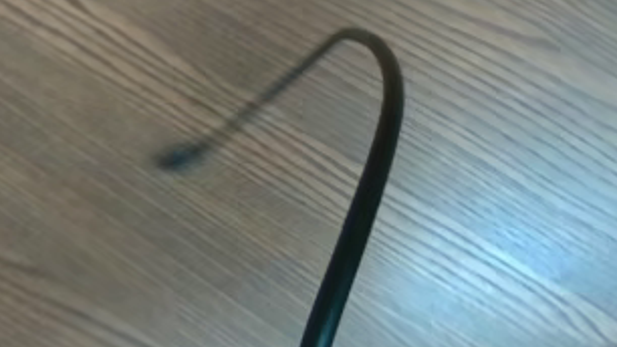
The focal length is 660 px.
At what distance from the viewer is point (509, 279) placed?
39.7cm

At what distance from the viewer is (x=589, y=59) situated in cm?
39.9

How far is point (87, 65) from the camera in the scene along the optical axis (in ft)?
1.390

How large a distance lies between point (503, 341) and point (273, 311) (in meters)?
0.142

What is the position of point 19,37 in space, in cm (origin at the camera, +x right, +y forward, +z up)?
(-18.8, 42.8, 8.8)

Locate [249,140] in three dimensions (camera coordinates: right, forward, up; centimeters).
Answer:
(-3.7, 41.3, 2.0)

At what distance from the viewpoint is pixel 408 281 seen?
40.2 centimetres

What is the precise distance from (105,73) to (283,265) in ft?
0.548

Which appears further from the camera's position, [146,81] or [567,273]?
[146,81]

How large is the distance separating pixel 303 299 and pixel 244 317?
39mm

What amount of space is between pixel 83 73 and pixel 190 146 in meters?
0.085

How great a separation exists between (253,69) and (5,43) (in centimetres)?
16.5

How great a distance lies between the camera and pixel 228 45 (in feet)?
1.368

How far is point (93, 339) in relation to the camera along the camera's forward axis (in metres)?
0.416

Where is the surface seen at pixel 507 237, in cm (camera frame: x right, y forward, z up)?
(12.1, 39.8, -3.9)

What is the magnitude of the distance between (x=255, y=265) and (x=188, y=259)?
43 mm

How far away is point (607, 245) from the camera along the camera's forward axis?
0.393m

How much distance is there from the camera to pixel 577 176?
1.301 feet

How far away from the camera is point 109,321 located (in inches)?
16.38
